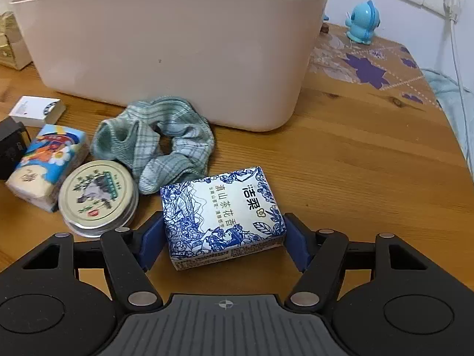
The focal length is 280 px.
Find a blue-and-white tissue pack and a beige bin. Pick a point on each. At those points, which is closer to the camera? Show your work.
Blue-and-white tissue pack: at (222, 214), depth ≈ 13.3 cm
Beige bin: at (173, 42), depth ≈ 16.4 cm
Compare the depths: 13.3 < 16.4
Closer to the camera: blue-and-white tissue pack
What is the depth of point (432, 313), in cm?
4.2
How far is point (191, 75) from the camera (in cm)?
18.3
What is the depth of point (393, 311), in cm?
4.7
